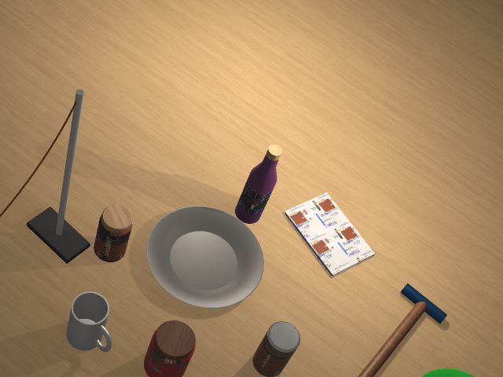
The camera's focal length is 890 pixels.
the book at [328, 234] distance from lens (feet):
6.6
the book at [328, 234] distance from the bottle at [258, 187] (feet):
0.8
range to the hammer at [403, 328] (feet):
6.2
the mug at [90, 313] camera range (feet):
5.7
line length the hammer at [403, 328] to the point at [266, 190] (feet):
1.4
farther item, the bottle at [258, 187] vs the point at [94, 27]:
point at [94, 27]
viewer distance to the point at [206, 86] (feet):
7.2
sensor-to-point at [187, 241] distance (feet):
6.3
